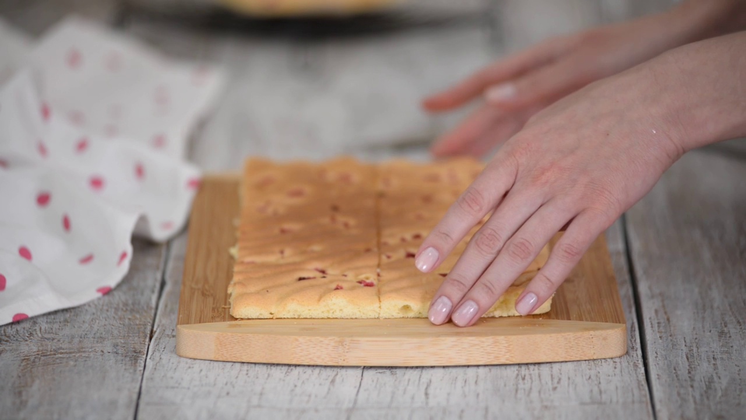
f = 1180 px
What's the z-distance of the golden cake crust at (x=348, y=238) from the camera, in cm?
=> 67.9 cm
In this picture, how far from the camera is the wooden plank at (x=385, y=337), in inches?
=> 23.9 in
